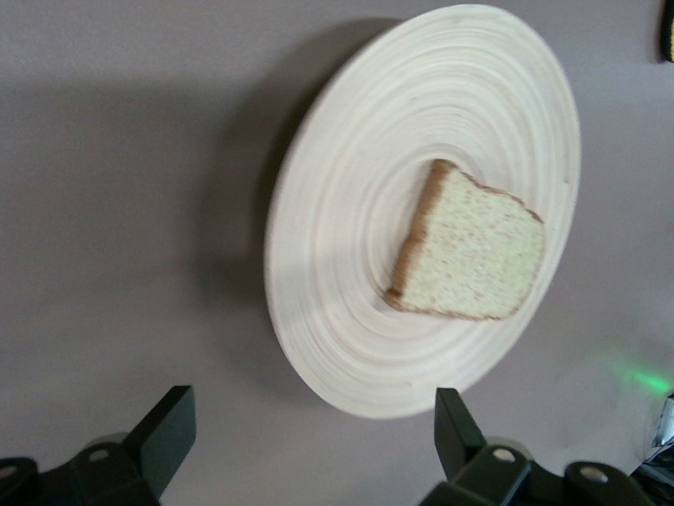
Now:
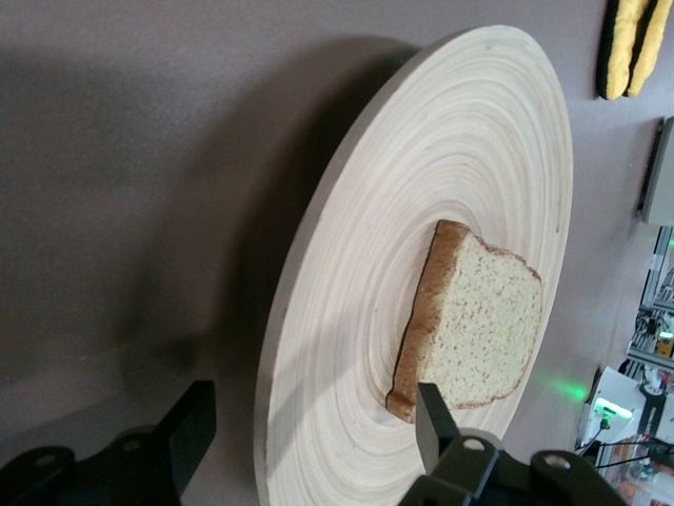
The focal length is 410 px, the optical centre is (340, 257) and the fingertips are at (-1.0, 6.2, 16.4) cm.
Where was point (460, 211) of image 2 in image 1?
[458, 154]
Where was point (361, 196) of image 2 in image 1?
[346, 129]
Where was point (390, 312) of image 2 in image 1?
[387, 225]
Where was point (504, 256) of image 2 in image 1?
[498, 195]
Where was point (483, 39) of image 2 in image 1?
[450, 15]
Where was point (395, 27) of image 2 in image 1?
[399, 10]
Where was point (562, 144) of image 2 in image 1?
[563, 102]
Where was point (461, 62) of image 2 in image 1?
[432, 33]
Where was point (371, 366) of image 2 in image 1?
[370, 264]
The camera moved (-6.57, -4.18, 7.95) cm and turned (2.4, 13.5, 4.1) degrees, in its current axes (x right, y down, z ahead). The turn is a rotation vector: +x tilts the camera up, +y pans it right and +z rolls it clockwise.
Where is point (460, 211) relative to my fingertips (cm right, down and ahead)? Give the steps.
In image 1: (458, 154)
Lens distortion: small
Without the rotation = (458, 154) rotated by (-2.4, -13.5, -4.1) degrees = (351, 171)
Shift in x = 351 - 460 = -109 px
Pixels from centre = 351 - 340 = 11 px
Depth = (focal length * move right - pixels from centre * move ahead) / shift = (410 * (-6.57) - 11 * 7.95) / (-109) = (-2693.7 - 87.45) / (-109) = -2781.15 / (-109) = 25.5 cm
Right of the camera = (x - centre x) * depth / focal length = (460 - 340) * 25.5 / 410 = 7.5 cm
Down from the camera = (y - centre y) * depth / focal length = (211 - 257) * 25.5 / 410 = -2.9 cm
From the fingertips = (right, down, depth) - fingertips = (7.5, -2.9, 25.5) - (-1.0, 6.2, 16.4) = (8.5, -9.1, 9.1) cm
Between the fingers? no
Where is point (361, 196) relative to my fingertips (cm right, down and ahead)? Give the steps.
In image 1: (346, 129)
Lens distortion: small
Without the rotation = (346, 129) rotated by (-2.4, -13.5, -4.1) degrees = (240, 148)
Shift in x = 240 - 361 = -121 px
Pixels from centre = 240 - 340 = -100 px
Depth = (focal length * move right - pixels from centre * move ahead) / shift = (410 * (-6.57) - (-100) * 7.95) / (-121) = (-2693.7 - (-795)) / (-121) = -1898.7 / (-121) = 15.7 cm
Right of the camera = (x - centre x) * depth / focal length = (361 - 340) * 15.7 / 410 = 0.8 cm
Down from the camera = (y - centre y) * depth / focal length = (196 - 257) * 15.7 / 410 = -2.3 cm
From the fingertips = (right, down, depth) - fingertips = (0.8, -2.3, 15.7) - (-1.0, 6.2, 16.4) = (1.8, -8.5, -0.7) cm
Between the fingers? no
